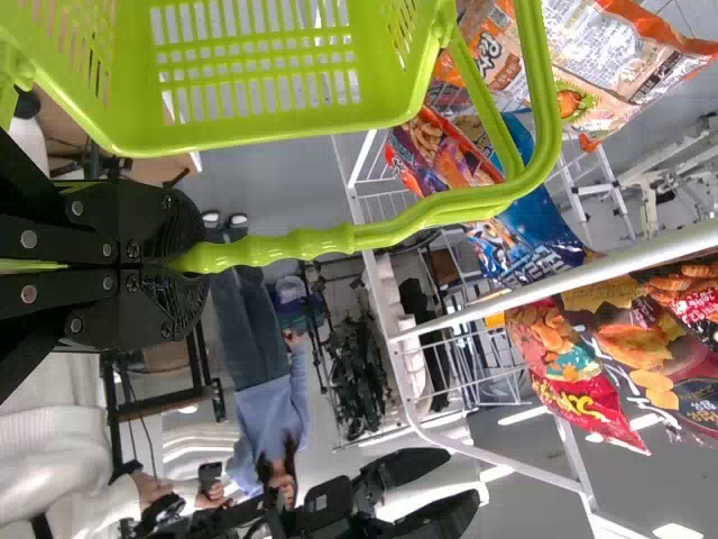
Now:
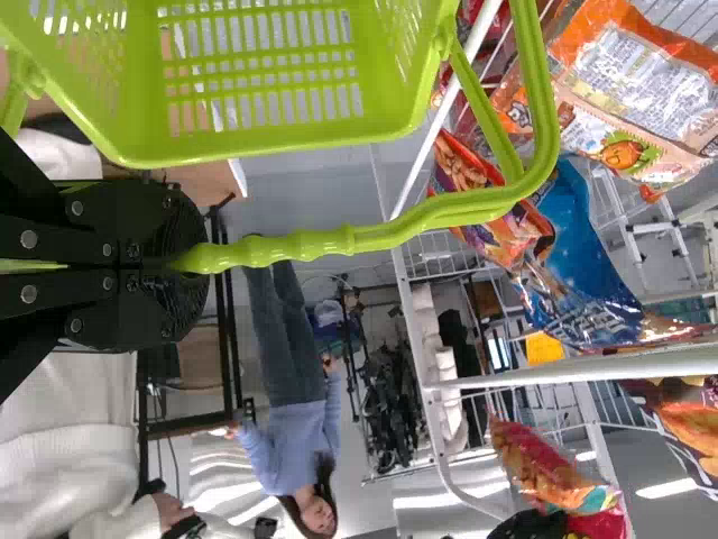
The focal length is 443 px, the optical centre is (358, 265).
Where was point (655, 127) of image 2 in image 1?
[591, 76]
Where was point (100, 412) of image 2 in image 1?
[65, 394]
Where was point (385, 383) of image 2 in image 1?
[350, 353]
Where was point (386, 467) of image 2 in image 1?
[356, 434]
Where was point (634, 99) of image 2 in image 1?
[572, 50]
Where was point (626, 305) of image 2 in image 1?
[570, 246]
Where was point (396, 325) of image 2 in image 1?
[358, 296]
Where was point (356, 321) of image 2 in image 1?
[318, 295]
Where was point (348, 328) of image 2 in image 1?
[311, 303]
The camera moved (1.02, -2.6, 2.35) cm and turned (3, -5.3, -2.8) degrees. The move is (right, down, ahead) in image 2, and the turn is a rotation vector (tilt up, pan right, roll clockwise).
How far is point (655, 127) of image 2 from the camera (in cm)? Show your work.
Match in image 1: (591, 76)
Lens distortion: small
Without the rotation = (591, 76) rotated by (-3, 5.3, 2.8) degrees = (649, 106)
Parallax in y = 106 - 127 = -21 px
Pixels from centre = 106 - 265 = -159 px
Depth = (focal length · move down - pixels from centre · move ahead) / parallax = (443 · (-2.6) - (-159) · 2.35) / (-21) = (-1151.8 - (-373.65)) / (-21) = -778.15 / (-21) = 37.1 cm
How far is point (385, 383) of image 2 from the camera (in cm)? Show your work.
Match in image 1: (350, 353)
Lens distortion: small
Without the rotation = (350, 353) rotated by (-3, 5.3, 2.8) degrees = (386, 378)
Parallax in y = 378 - 383 = -5 px, too small to triangulate
Depth by eye ≈ 281.1 cm
